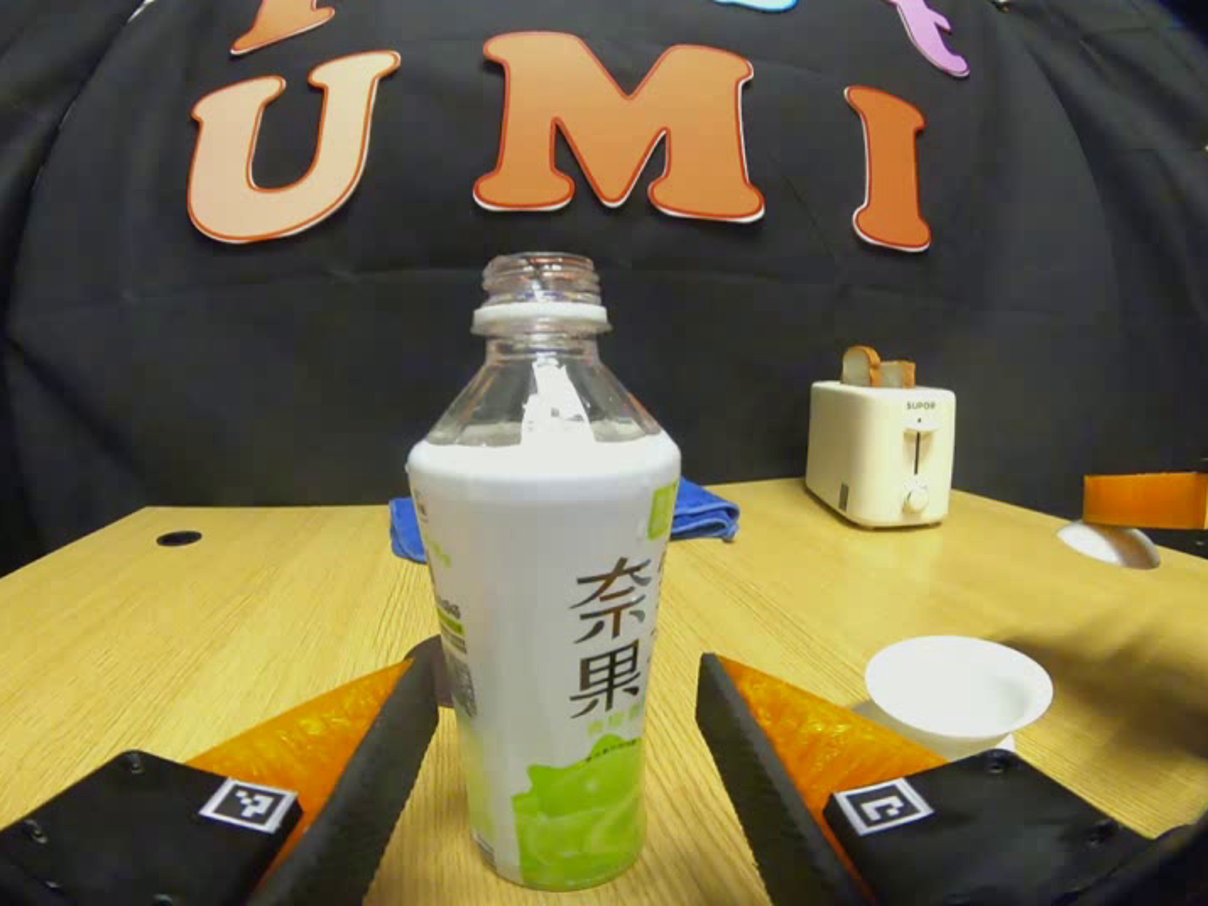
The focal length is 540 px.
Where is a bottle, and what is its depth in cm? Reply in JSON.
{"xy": [544, 460], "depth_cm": 9.9}
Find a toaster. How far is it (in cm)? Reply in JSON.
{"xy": [891, 489], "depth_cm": 50.8}
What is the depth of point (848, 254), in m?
0.628
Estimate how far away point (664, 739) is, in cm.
23.0
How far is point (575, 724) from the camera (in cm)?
10.8
